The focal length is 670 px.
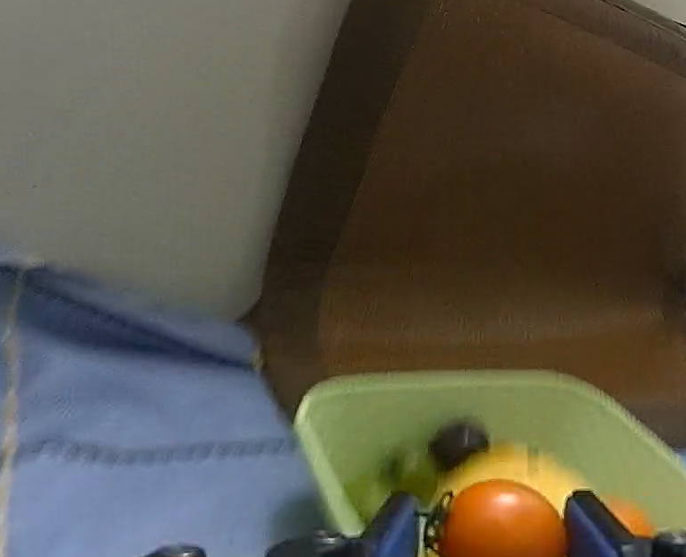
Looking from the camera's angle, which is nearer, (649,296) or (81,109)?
(81,109)

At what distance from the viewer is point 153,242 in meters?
0.393

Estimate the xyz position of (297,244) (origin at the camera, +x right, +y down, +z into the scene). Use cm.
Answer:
(-2.8, -2.1, 41.1)

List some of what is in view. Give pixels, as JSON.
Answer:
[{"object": "orange tomato", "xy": [504, 538]}]

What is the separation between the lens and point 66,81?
1.086ft

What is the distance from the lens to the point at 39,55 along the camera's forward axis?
0.319m

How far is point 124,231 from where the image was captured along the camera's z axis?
38.3 cm

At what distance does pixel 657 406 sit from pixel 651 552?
0.369m

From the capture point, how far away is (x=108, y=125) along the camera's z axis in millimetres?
352

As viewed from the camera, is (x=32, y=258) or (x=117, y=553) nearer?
(x=117, y=553)

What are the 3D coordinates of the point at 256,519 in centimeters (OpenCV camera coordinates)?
(-4.1, 10.3, 27.7)

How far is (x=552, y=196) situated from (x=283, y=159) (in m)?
0.184

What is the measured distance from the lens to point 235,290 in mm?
424

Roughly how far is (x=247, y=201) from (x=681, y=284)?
389 millimetres

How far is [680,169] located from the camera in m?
0.470

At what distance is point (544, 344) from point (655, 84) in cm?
20.5

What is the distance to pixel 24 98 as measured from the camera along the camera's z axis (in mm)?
327
